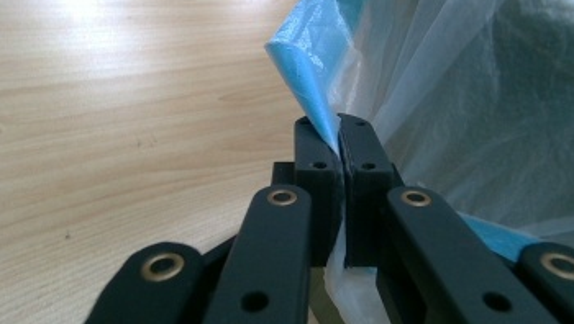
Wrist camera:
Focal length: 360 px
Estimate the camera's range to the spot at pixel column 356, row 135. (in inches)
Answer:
I'd estimate 4.0 inches.
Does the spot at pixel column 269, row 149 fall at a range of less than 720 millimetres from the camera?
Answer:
Yep
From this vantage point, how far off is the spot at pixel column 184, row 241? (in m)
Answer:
Depth: 0.223 metres.
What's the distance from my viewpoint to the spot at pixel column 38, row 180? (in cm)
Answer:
22.1 centimetres, roughly.
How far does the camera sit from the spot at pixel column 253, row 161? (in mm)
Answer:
Estimated at 283 millimetres.
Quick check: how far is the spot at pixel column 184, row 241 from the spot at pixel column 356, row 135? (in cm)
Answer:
15.7 centimetres
